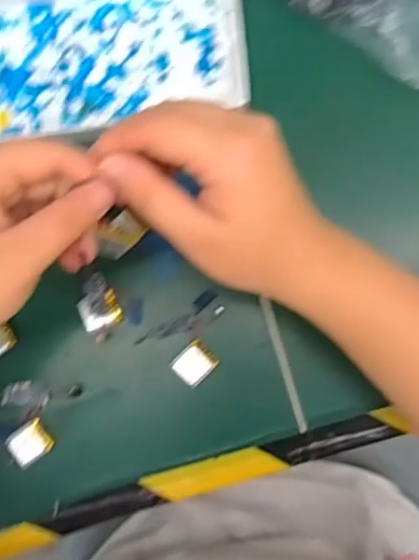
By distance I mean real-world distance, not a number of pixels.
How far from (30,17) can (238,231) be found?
9.37 inches

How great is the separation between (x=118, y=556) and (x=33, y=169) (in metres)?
0.335

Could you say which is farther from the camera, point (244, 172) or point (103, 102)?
point (103, 102)

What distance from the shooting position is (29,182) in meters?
0.254

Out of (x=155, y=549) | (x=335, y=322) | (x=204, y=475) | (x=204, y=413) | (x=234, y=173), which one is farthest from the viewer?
(x=155, y=549)

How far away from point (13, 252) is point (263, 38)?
213 millimetres

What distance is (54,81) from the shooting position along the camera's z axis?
37.3 centimetres

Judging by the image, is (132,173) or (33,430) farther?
(33,430)

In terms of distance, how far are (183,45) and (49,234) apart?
190 mm

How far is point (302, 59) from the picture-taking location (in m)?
0.376

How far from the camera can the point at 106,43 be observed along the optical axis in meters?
0.372

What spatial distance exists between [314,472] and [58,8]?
0.414 m

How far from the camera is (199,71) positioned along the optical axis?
369 millimetres

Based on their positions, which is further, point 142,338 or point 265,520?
point 265,520

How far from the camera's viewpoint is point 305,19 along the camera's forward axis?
0.363 metres

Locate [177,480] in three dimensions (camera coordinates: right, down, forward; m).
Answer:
(-0.020, 0.126, 0.350)

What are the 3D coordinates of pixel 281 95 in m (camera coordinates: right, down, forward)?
(0.048, -0.124, 0.381)

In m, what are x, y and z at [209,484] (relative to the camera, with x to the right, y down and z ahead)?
(0.000, 0.129, 0.351)

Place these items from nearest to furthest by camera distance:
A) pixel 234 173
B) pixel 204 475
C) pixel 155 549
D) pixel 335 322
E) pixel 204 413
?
pixel 234 173 → pixel 335 322 → pixel 204 475 → pixel 204 413 → pixel 155 549

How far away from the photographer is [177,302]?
369 millimetres

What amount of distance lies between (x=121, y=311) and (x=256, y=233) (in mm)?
134

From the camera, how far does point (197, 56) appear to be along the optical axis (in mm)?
370

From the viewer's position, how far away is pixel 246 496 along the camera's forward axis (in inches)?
18.36
